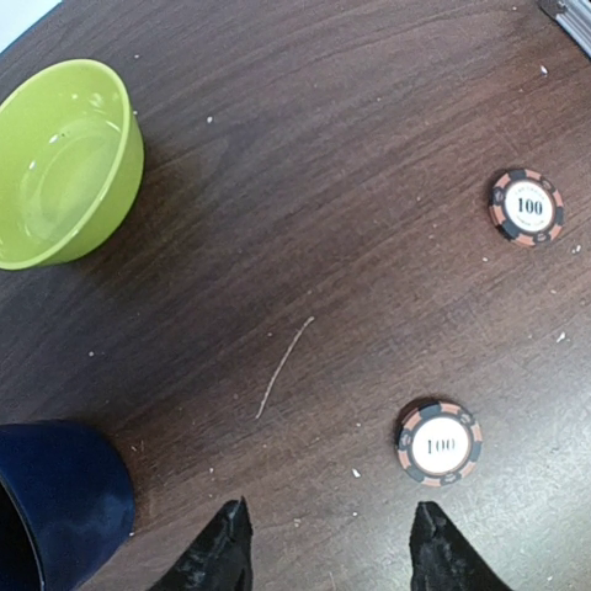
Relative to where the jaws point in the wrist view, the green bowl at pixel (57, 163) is 8.2 centimeters up.
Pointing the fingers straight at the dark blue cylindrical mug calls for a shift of 11.0 centimeters left and 2.5 centimeters down.
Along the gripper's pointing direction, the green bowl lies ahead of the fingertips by 15.4 centimeters.
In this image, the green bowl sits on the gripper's left.
